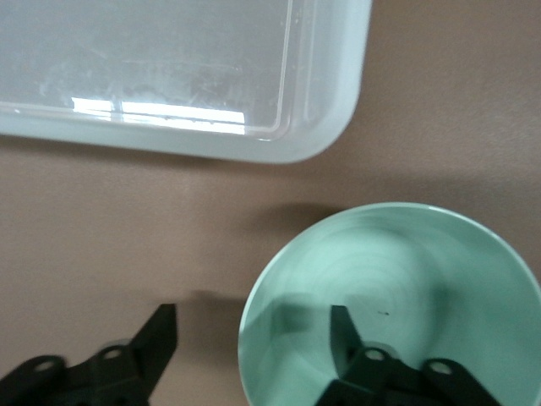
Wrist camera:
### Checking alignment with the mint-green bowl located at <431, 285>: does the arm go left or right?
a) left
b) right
b

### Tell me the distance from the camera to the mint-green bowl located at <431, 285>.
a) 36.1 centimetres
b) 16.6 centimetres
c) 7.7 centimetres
b

